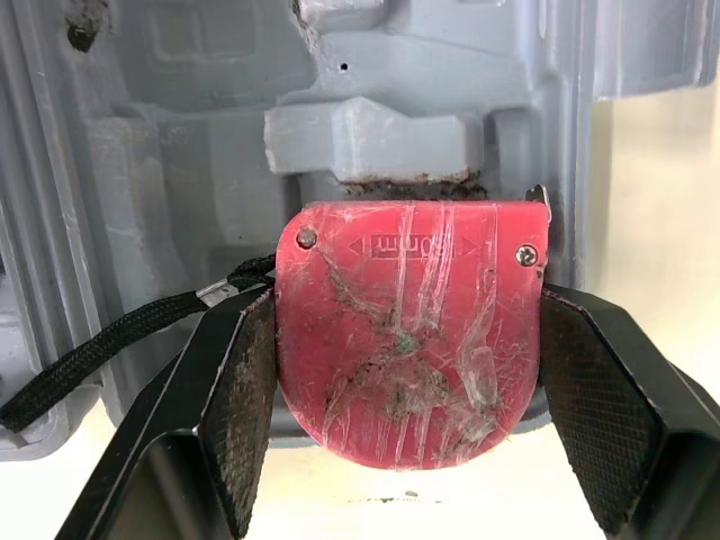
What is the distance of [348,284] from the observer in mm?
91

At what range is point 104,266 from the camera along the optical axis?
0.10 meters

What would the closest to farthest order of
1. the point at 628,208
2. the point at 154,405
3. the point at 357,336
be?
1. the point at 154,405
2. the point at 357,336
3. the point at 628,208

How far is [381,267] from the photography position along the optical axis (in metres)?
0.09

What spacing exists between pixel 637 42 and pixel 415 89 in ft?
0.15

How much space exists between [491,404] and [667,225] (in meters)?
0.07

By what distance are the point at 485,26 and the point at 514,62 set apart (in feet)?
0.04

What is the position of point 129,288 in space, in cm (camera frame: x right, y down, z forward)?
(-5.6, 0.5, 10.8)

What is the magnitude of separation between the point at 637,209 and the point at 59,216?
0.14m

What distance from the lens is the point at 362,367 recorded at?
0.300 ft

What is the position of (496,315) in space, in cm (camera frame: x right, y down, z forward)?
(2.8, 0.9, 9.0)

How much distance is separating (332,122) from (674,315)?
0.359ft

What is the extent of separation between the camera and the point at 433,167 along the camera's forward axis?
0.315ft

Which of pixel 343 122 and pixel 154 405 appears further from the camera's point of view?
pixel 343 122

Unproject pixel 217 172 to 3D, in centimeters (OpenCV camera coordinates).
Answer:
(-3.6, -2.4, 11.1)

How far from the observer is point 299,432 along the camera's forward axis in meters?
0.11

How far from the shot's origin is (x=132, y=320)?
0.349 ft

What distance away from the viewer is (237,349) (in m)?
0.07

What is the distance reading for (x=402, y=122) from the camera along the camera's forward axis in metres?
0.10

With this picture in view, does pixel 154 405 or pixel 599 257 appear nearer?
pixel 154 405

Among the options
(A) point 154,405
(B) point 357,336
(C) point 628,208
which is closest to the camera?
(A) point 154,405

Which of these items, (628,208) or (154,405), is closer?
(154,405)

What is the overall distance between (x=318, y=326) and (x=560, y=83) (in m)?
0.07
